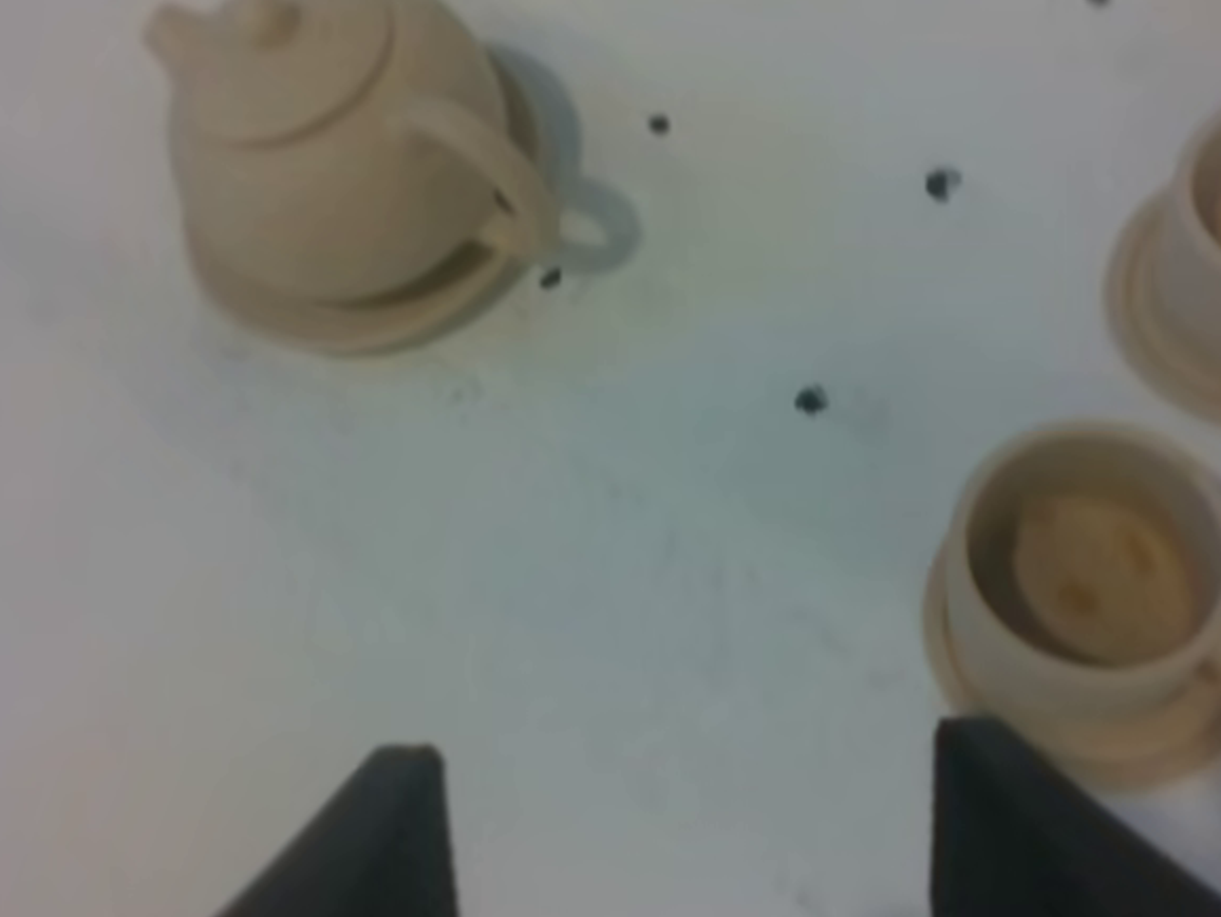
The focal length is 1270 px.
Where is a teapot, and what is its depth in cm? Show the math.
Position in the image: (313, 136)
Endpoints: (175, 170), (502, 93)
Size in the image = √((502 − 175)² + (170 − 93)²) = 336 px
Actual size ≈ 8.6 cm
Depth = focal length × actual size / size in the image = 1270 × 8.6 / 336 = 32.5 cm
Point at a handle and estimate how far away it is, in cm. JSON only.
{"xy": [491, 170], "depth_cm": 30.6}
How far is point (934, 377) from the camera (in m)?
0.327
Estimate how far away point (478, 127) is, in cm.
30.3
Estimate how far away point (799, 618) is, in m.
0.308
